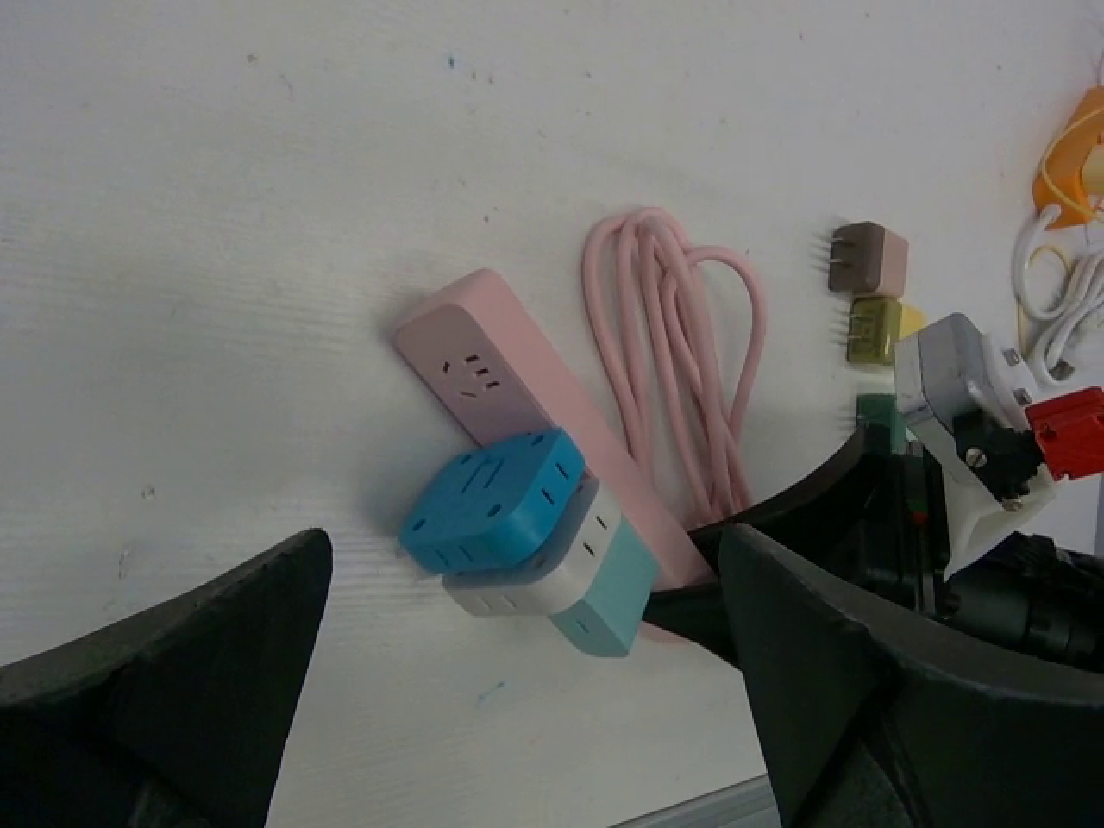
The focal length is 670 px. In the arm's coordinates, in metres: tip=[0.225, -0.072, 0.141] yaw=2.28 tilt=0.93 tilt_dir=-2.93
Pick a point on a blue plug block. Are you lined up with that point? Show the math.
Blue plug block: at (495, 501)
Where the gripper would land, going straight down: (352, 465)
Error right in the image ≈ 0.033 m
Error up in the image ≈ -0.008 m
Image right, in the arm's axes = (cos(yaw), sin(yaw)) = (cos(2.28), sin(2.28)) = (-0.651, 0.759)
Image up, in the arm's axes = (-sin(yaw), cos(yaw)) = (-0.759, -0.651)
Move = error right * image right + error up * image up = 0.033 * (-0.651, 0.759) + (-0.008) * (-0.759, -0.651) = (-0.015, 0.030) m
New position = tip + move = (0.225, -0.072) + (-0.015, 0.030) = (0.210, -0.042) m
Distance to move = sqrt((-0.015)^2 + 0.030^2) = 0.034 m
Lined up (within 0.02 m)? 0.034 >= 0.02, so no
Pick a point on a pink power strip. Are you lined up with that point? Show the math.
Pink power strip: at (470, 340)
Where the gripper would land, going straight down: (352, 465)
Error right in the image ≈ 0.031 m
Error up in the image ≈ 0.047 m
Image right, in the arm's axes = (cos(yaw), sin(yaw)) = (cos(2.28), sin(2.28)) = (-0.651, 0.759)
Image up, in the arm's axes = (-sin(yaw), cos(yaw)) = (-0.759, -0.651)
Move = error right * image right + error up * image up = 0.031 * (-0.651, 0.759) + 0.047 * (-0.759, -0.651) = (-0.056, -0.007) m
New position = tip + move = (0.225, -0.072) + (-0.056, -0.007) = (0.169, -0.079) m
Distance to move = sqrt((-0.056)^2 + (-0.007)^2) = 0.056 m
Lined up (within 0.02 m)? 0.056 >= 0.02, so no
